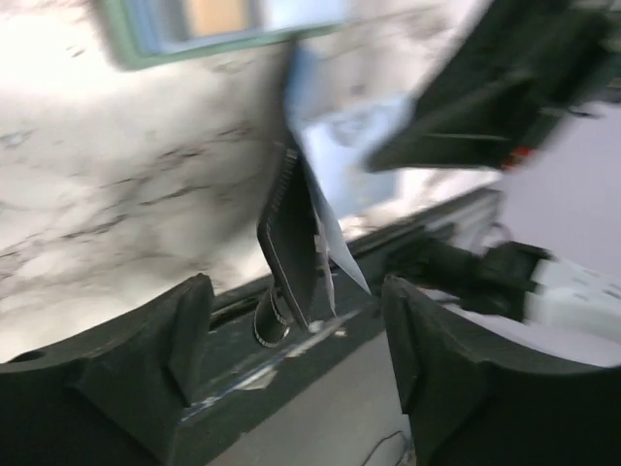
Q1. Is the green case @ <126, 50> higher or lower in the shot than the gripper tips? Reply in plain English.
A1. In the shot, the green case @ <126, 50> appears higher than the gripper tips.

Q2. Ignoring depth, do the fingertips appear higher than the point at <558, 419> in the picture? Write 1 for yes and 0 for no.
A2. 1.

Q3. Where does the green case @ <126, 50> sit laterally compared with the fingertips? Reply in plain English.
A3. Estimate: 8.1 centimetres to the left.

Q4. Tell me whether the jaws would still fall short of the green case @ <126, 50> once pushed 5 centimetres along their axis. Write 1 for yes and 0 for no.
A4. 1

